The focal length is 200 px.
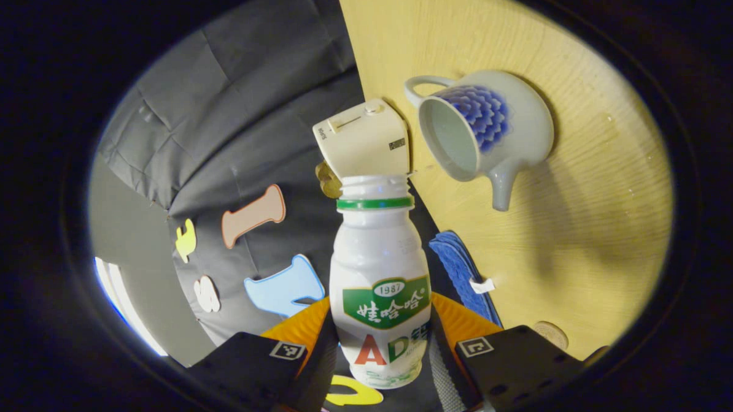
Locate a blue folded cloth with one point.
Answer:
(460, 270)

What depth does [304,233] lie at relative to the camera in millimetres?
535

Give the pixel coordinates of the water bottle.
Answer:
(380, 280)

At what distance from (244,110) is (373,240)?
584mm

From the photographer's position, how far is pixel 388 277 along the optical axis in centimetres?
8.0

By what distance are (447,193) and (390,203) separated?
0.26 meters

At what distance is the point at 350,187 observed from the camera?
9.2cm

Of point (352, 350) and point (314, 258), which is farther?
point (314, 258)

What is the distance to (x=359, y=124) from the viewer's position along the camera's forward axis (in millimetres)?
303

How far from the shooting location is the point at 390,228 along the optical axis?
0.09m

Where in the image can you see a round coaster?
[552, 335]

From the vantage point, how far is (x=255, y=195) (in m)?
0.53

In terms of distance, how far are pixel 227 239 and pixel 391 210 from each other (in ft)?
2.19

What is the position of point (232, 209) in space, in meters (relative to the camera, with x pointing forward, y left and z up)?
(0.551, 0.451, -0.013)

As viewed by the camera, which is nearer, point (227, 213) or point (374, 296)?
point (374, 296)

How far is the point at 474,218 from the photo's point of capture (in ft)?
0.82

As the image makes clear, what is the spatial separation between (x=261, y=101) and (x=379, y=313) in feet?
1.99

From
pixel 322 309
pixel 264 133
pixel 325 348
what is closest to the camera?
pixel 325 348

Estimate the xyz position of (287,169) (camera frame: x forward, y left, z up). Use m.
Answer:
(0.518, 0.225, 0.118)

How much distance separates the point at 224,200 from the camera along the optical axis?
1.760 ft
